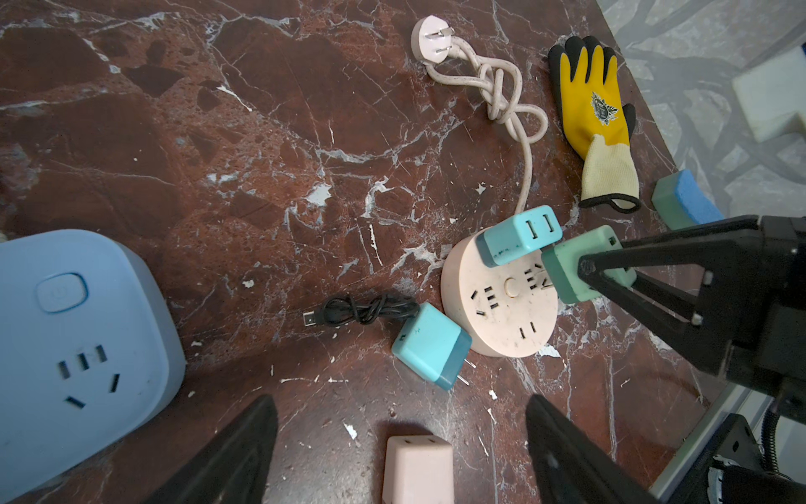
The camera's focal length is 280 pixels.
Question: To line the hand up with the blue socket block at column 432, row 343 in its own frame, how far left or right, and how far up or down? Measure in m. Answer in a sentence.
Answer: To center the blue socket block at column 432, row 343 on the tool axis, the gripper moves 0.022 m to the right and 0.054 m down.

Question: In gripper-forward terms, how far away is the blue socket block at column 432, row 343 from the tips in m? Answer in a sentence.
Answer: For the fingertips to be even with the blue socket block at column 432, row 343, the arm must advance 0.085 m.

